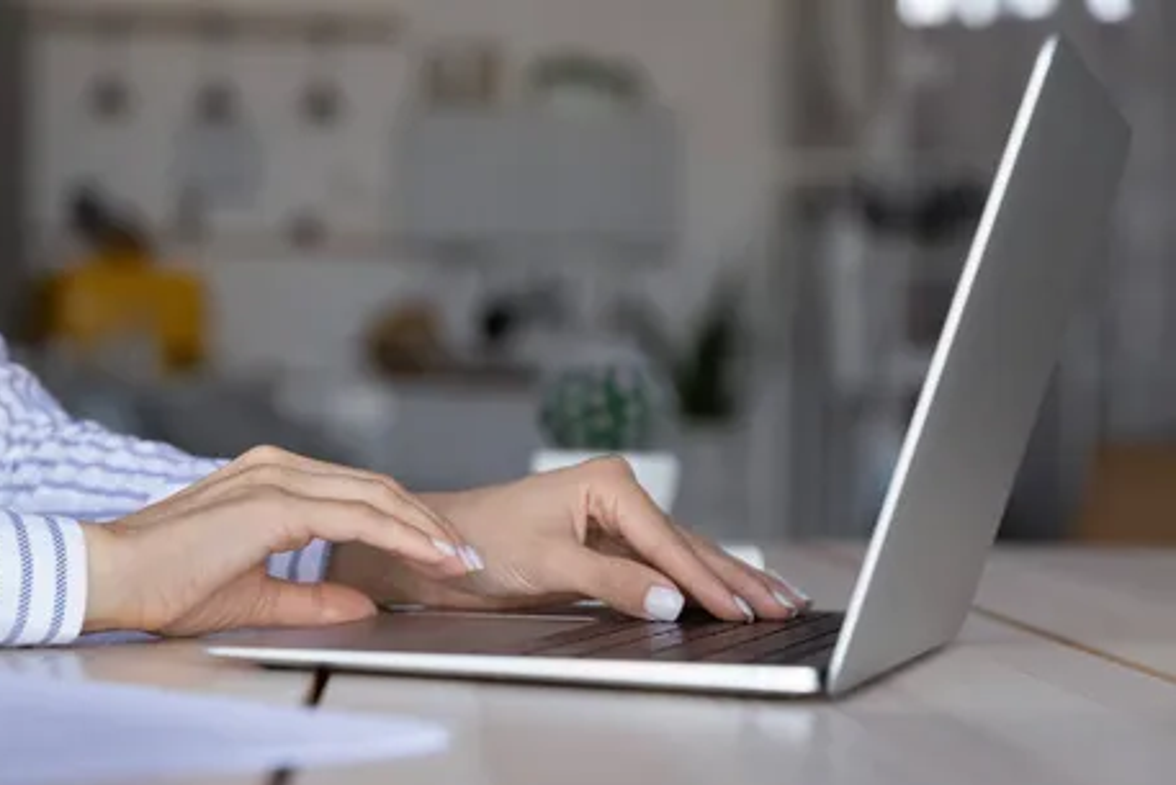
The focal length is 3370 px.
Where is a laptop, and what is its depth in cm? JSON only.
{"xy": [919, 495], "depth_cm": 118.1}
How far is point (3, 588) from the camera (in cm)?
129.7
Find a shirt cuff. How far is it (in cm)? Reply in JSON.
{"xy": [19, 580], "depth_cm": 130.0}
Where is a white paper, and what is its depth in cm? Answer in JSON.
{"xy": [24, 734], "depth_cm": 99.7}
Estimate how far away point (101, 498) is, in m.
1.670
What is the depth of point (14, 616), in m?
1.306
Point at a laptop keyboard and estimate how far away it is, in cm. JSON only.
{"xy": [698, 642], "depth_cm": 129.2}
